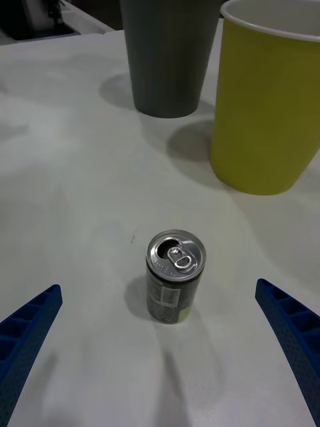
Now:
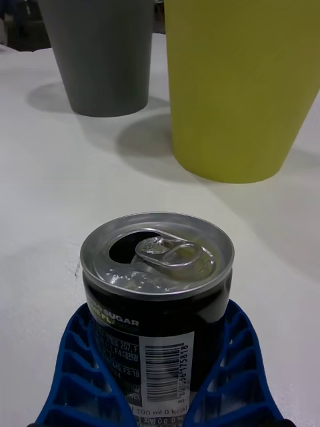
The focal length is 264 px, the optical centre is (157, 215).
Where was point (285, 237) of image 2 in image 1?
[275, 242]
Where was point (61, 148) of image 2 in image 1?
[125, 143]
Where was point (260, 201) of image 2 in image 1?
[266, 212]
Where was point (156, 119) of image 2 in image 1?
[202, 126]
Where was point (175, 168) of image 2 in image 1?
[209, 174]
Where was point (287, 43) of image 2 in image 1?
[298, 112]
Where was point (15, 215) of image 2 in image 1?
[93, 194]
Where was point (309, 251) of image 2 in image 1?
[289, 254]
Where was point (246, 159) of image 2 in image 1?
[262, 179]
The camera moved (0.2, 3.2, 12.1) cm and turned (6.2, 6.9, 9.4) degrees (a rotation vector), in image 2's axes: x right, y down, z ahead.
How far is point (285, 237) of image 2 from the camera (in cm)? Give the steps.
Same point in image 1: (275, 242)
Lens distortion: small
Without the rotation = (275, 242) rotated by (-6.2, -6.9, -9.4) degrees = (245, 253)
Shift in x = 245 - 285 = -40 px
Pixels from centre = 245 - 157 = 88 px
Depth = (focal length · move right - pixels from centre · move ahead) / shift = (264 · 0.2 - 88 · 12.1) / (-40) = (52.8 - 1064.8) / (-40) = -1012 / (-40) = 25.3 cm
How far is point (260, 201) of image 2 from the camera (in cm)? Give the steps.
Same point in image 1: (266, 212)
Lens distortion: small
Without the rotation = (266, 212) rotated by (-6.2, -6.9, -9.4) degrees = (231, 226)
Shift in x = 231 - 260 = -29 px
Pixels from centre = 231 - 157 = 74 px
Depth = (focal length · move right - pixels from centre · move ahead) / shift = (264 · 0.2 - 74 · 12.1) / (-29) = (52.8 - 895.4) / (-29) = -842.6 / (-29) = 29.1 cm
